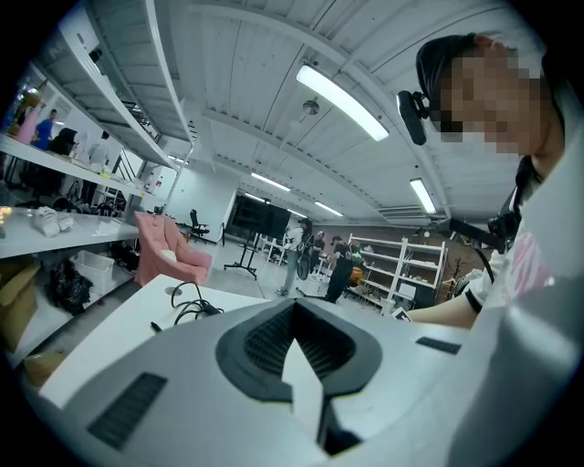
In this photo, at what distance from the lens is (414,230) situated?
124.50 inches

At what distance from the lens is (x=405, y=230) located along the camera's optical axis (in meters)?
3.40

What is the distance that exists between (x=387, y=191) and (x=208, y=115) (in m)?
4.19

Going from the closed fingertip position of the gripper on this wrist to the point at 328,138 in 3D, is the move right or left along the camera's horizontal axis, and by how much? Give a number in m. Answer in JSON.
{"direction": "right", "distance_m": 0.591}

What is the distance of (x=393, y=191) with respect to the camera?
2.78m

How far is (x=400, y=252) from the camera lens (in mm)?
3325

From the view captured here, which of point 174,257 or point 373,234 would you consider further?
point 373,234

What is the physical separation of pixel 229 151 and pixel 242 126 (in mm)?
1501

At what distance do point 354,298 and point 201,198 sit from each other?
5.85 meters

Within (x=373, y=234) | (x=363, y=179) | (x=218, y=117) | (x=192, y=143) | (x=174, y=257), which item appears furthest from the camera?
(x=373, y=234)

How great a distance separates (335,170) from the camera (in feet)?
9.49

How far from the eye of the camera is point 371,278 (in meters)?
3.64

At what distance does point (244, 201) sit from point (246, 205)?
0.409ft

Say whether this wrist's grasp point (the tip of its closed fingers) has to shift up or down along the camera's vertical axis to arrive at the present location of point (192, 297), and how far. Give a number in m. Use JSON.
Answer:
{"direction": "down", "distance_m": 0.173}

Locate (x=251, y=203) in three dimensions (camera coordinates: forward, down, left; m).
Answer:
(2.966, -0.591, 0.939)

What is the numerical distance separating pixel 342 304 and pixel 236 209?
3300 millimetres

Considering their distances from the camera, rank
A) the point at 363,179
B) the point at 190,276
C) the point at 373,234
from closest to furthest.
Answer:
the point at 190,276
the point at 363,179
the point at 373,234

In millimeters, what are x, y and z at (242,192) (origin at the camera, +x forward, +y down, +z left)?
(4790, -1382, 1886)

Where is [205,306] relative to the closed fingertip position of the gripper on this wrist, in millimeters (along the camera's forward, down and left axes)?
(210, 168, 258)

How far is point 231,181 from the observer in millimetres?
4483

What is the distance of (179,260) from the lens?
1152 millimetres

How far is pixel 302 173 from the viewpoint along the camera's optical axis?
138.08 inches

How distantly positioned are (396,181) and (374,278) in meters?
2.78

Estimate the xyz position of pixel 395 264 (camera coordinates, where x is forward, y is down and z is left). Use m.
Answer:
(3.299, 0.979, -2.933)

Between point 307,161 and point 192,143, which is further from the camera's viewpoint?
point 307,161

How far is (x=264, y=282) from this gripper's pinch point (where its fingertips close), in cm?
292.5
